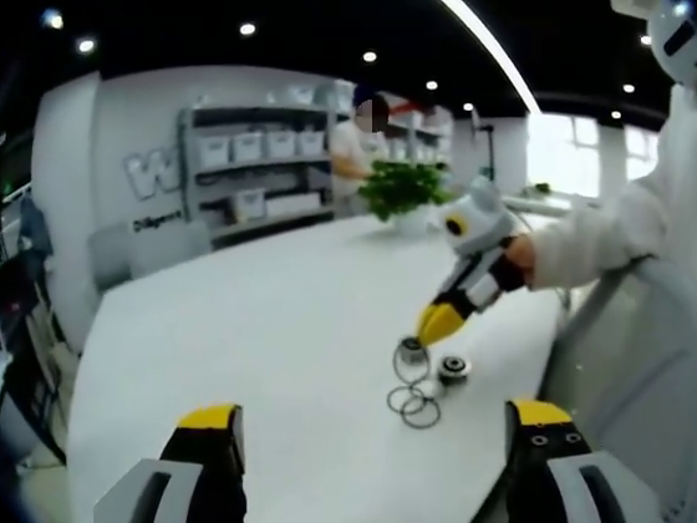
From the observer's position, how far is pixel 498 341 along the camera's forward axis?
1.109 ft

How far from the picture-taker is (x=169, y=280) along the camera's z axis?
0.76 metres

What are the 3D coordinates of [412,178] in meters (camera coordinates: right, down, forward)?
(0.227, -0.303, 0.910)

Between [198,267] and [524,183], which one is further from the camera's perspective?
[524,183]

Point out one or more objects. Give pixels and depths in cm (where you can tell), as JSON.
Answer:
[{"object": "thin rubber rings", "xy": [412, 397]}, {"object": "leafy potted plant", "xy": [398, 187], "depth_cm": 92.2}]

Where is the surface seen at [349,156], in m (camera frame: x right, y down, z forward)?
(-0.004, -0.698, 1.662)

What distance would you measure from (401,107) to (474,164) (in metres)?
1.95

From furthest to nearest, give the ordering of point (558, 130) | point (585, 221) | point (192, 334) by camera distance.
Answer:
point (558, 130) > point (192, 334) > point (585, 221)

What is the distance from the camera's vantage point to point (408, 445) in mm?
204

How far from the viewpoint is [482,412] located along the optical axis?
0.22 meters

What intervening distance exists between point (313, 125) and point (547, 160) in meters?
4.19

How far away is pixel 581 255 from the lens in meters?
0.24

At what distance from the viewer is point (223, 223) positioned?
8.525 feet

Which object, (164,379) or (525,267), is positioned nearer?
(525,267)

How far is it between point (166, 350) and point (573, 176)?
5560 mm

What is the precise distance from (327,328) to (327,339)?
35 millimetres

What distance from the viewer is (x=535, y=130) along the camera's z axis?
371.0 centimetres

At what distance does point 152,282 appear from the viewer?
771mm
